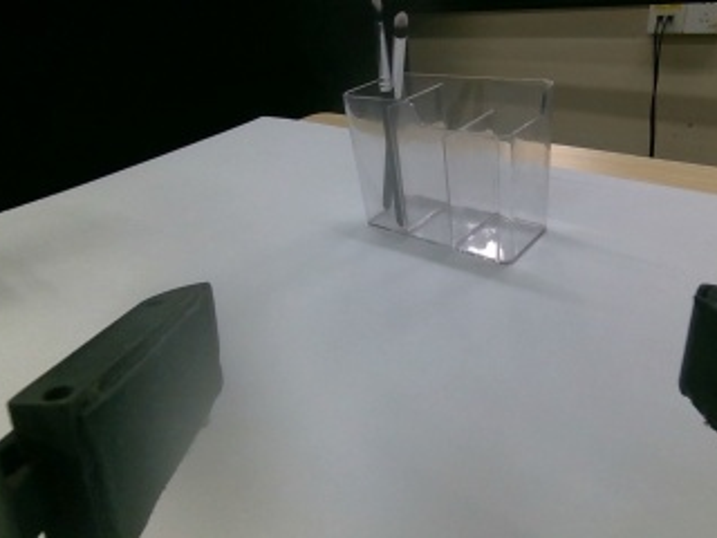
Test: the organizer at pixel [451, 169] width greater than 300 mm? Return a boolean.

false

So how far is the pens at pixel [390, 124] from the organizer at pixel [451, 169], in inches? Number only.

2.0

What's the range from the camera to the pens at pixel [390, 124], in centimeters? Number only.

30.9

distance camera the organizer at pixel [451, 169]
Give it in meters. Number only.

0.296

